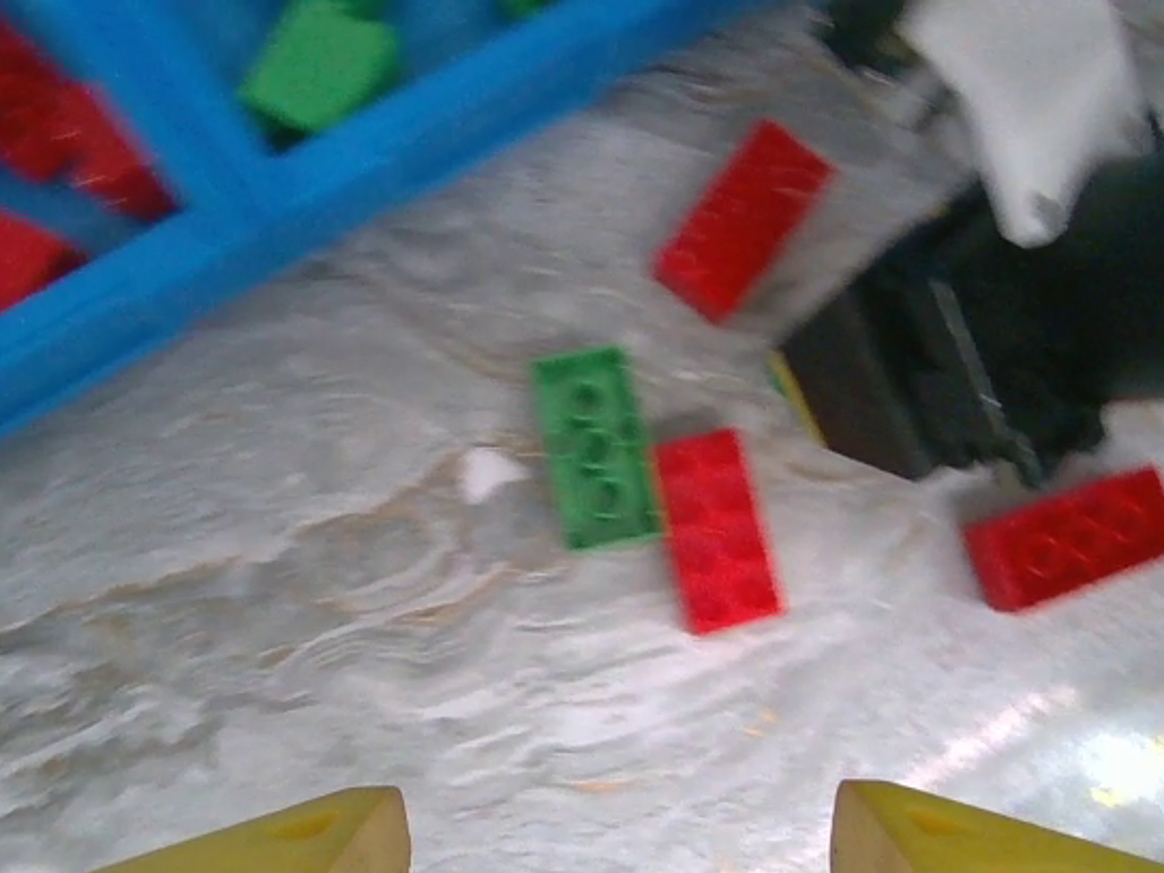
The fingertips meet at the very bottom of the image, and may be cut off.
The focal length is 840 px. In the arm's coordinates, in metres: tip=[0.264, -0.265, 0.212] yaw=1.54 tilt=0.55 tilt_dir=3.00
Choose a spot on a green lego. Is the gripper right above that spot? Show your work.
Green lego: at (595, 446)
Where the gripper would land: (578, 673)
Gap right in the image: about 0.005 m
Gap up in the image: about 0.075 m
Image right, in the arm's axes = (cos(yaw), sin(yaw)) = (cos(1.54), sin(1.54)) = (0.031, 1.000)
Image up, in the arm's axes = (-sin(yaw), cos(yaw)) = (-1.000, 0.031)
Move = gap right * image right + gap up * image up = 0.005 * (0.031, 1.000) + 0.075 * (-1.000, 0.031) = (-0.075, 0.007) m
Target = tip + move = (0.264, -0.265) + (-0.075, 0.007) = (0.189, -0.258) m
Length of the move = sqrt((-0.075)^2 + 0.007^2) = 0.075 m
Lined up (within 0.02 m)? 0.075 >= 0.02, so no
